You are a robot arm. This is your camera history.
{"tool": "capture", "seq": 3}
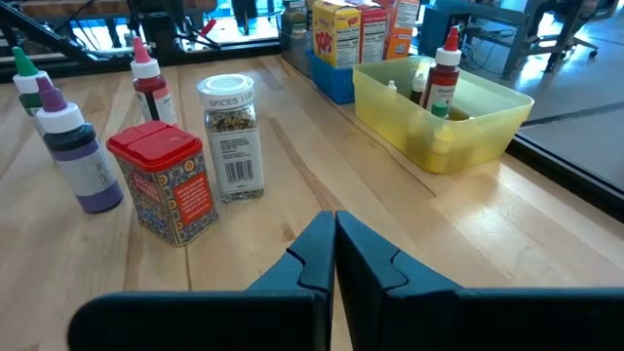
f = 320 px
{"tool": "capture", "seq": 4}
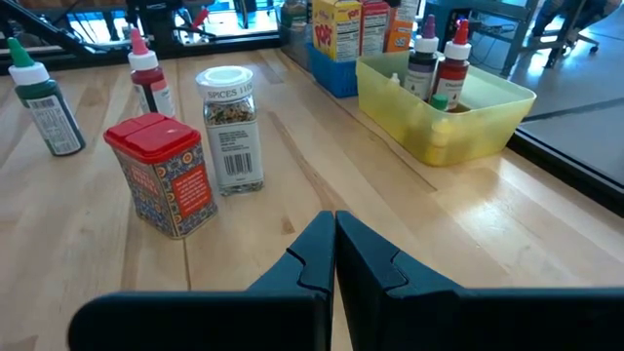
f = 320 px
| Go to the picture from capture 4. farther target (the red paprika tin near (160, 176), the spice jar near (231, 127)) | The spice jar. |
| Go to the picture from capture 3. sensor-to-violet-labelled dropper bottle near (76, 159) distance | 0.26 meters. |
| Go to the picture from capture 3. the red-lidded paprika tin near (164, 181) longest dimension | 0.10 meters. |
